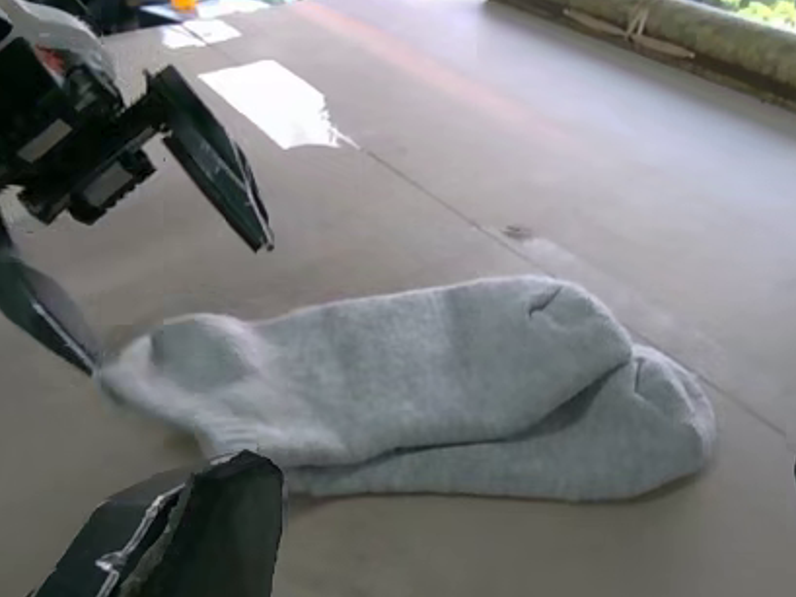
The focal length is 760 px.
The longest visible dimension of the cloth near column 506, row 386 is 21 cm.
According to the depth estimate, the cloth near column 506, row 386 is 25 cm from the camera.
